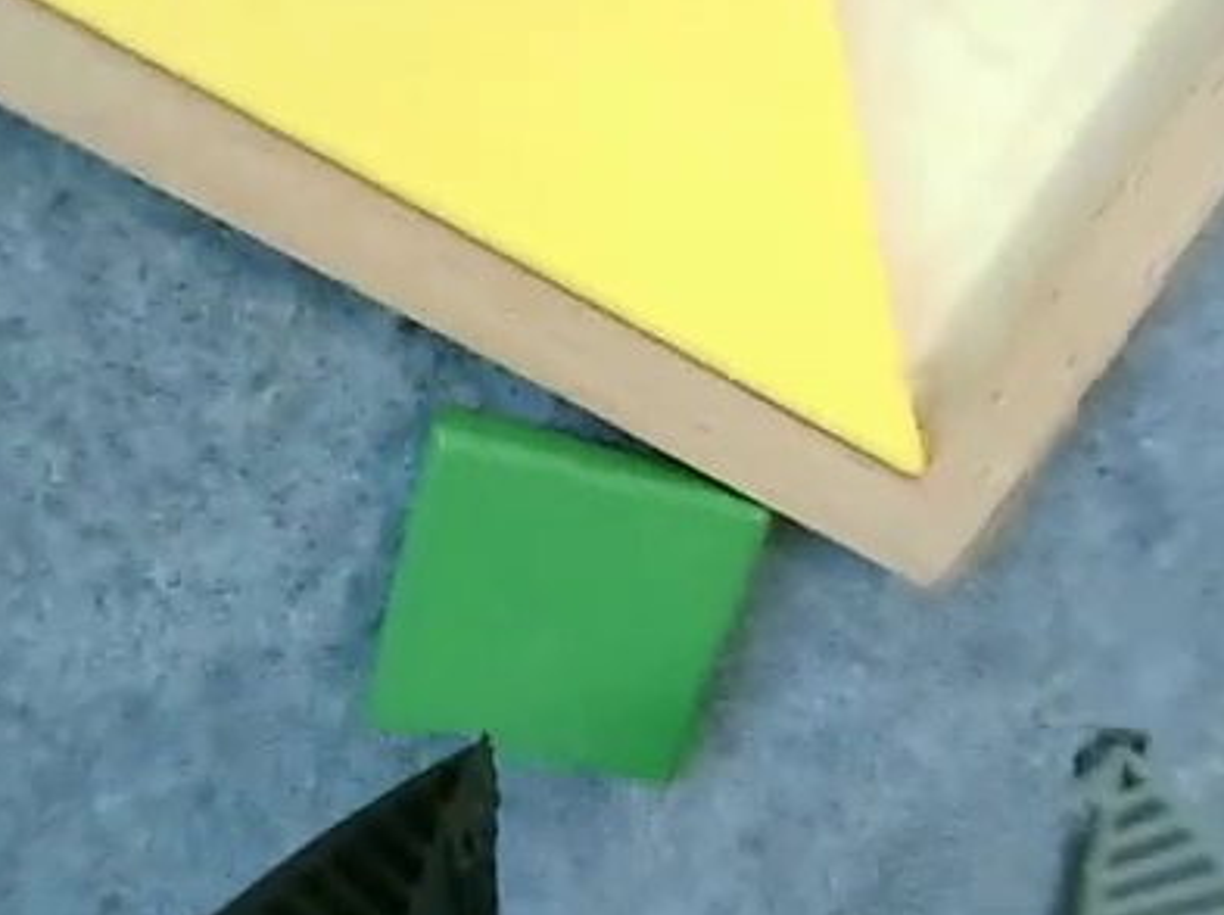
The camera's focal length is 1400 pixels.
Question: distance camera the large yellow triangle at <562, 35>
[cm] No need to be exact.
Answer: 12

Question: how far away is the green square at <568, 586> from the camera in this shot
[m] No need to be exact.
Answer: 0.14

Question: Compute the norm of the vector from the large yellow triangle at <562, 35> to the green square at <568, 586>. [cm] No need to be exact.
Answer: 5

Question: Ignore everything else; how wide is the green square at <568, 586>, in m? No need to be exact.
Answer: 0.03

